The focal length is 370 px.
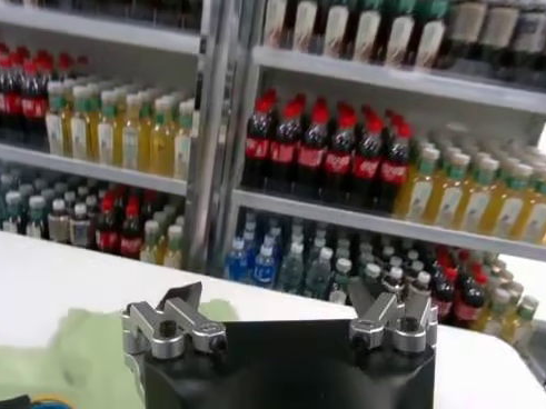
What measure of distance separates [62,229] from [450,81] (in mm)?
1092

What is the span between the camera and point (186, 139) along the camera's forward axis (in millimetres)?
955

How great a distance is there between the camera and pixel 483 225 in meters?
0.94

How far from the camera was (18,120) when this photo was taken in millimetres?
994

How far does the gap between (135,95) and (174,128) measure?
14.0cm

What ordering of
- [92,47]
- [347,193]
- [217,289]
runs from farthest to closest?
[92,47], [347,193], [217,289]

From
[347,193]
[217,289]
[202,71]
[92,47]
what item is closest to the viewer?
[217,289]

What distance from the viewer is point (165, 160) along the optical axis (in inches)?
38.86

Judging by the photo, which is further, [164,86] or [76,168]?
[164,86]

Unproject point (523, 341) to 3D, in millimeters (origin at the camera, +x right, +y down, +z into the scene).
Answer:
(689, 379, 1013)

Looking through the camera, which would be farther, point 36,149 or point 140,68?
point 140,68

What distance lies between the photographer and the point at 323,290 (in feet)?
3.38

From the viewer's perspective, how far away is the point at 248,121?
3.044ft

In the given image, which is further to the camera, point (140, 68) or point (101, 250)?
point (140, 68)

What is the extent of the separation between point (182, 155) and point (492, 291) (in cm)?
90.2

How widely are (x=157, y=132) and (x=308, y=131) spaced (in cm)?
39.5

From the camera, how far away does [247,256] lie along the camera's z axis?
1.04 metres

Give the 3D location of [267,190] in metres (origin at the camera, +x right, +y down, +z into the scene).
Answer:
(-0.016, -0.036, 0.985)

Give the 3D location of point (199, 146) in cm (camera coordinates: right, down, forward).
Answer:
(-16.6, -13.1, 83.2)

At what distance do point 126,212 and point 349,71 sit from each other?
726 millimetres

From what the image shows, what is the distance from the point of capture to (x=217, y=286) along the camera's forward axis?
17.33 inches

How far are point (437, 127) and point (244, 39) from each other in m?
0.70

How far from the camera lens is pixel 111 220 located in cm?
104.5
